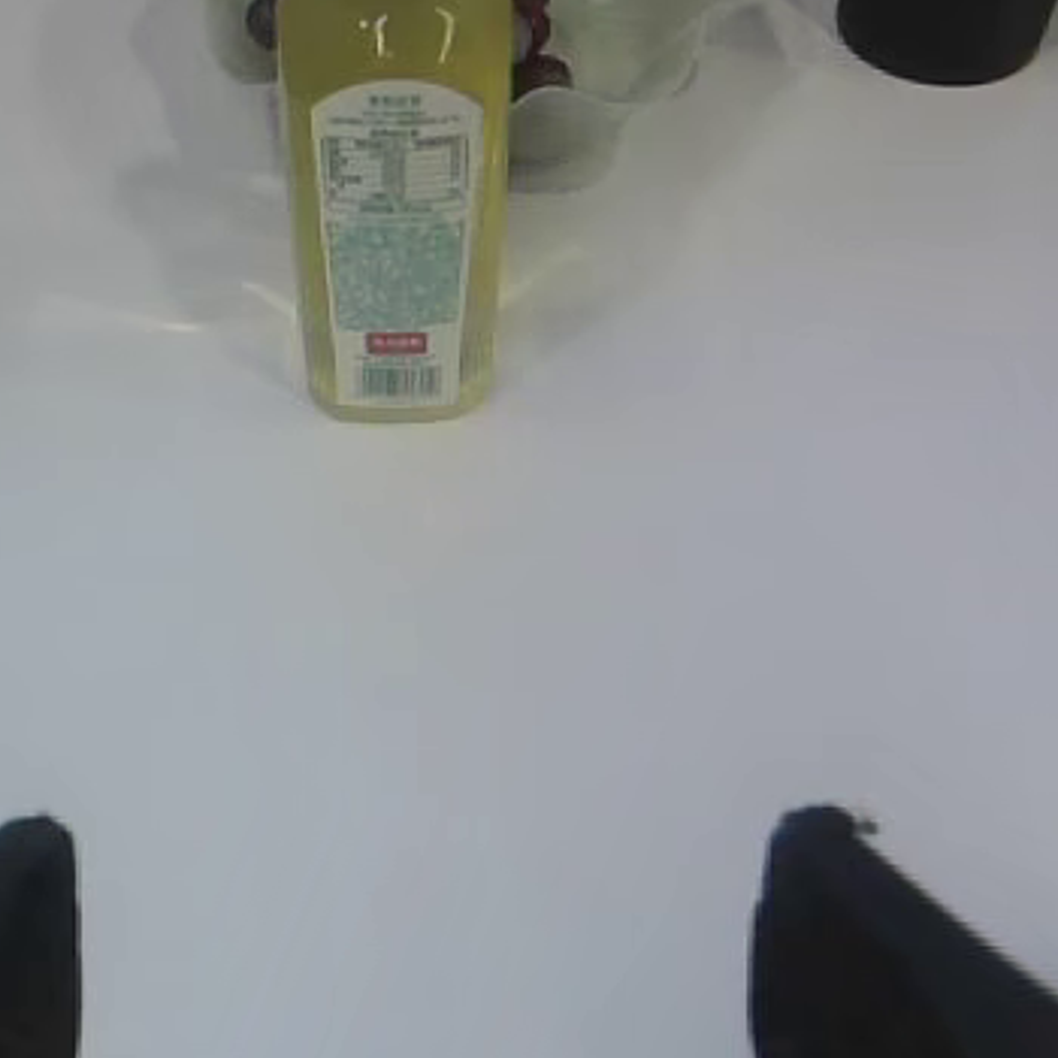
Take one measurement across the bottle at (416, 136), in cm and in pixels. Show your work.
Actual span ≈ 5.8 cm
Edge pixels: (285, 136), (509, 136)
Apparent span = 509 - 285 = 224 px
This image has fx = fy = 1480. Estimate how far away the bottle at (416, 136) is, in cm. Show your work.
Distance = focal length · actual span / apparent span = 1480 · 5.8 / 224 = 38.3 cm
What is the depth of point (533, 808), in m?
0.38
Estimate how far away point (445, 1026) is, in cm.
34.6
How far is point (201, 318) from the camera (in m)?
0.49
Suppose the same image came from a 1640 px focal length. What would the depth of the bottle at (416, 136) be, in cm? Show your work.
Distance = focal length · actual span / apparent span = 1640 · 5.8 / 224 = 42.5 cm
